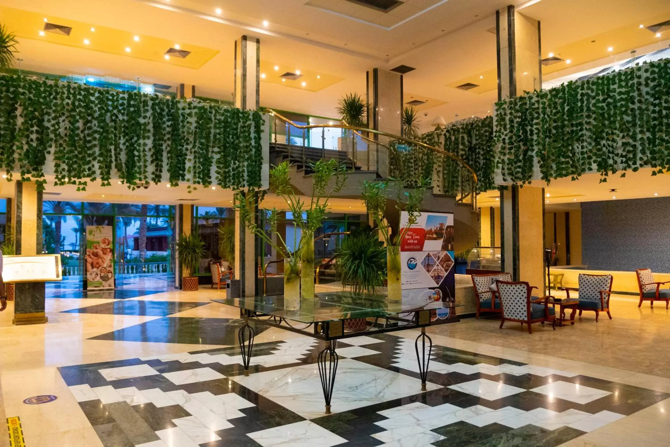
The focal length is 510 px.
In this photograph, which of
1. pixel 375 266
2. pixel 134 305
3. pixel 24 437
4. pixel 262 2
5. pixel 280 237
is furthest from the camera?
pixel 134 305

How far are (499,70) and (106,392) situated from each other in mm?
9012

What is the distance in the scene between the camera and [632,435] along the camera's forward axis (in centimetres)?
417

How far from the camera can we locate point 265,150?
10648 millimetres

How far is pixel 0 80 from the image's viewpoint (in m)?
8.15

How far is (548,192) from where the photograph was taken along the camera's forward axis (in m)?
13.8

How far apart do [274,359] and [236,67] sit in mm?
7129

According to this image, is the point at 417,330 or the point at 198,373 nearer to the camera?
the point at 198,373

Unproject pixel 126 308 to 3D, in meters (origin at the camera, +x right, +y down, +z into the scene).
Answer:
(-4.93, 2.02, 12.18)

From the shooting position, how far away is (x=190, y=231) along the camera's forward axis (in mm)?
17562

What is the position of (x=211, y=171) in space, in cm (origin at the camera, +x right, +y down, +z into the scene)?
(-242, -101, 1005)

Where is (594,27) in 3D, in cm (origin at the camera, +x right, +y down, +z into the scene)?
(578, -436, 1145)

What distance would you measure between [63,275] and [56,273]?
891 cm

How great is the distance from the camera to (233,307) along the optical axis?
12953 mm

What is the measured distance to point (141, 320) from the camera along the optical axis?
10414mm

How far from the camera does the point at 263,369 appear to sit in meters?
6.42

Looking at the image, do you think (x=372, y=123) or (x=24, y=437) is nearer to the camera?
(x=24, y=437)

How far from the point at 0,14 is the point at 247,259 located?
7089mm

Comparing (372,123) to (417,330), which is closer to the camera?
(417,330)

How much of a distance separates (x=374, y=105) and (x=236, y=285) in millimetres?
5921

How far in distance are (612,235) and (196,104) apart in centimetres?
1553

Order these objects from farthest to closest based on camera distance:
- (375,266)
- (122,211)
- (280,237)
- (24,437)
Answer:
(122,211) → (375,266) → (280,237) → (24,437)

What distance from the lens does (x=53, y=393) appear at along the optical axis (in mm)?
5391
